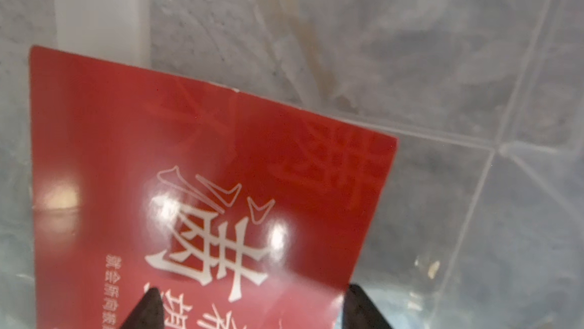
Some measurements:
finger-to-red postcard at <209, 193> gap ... 3.4 cm.
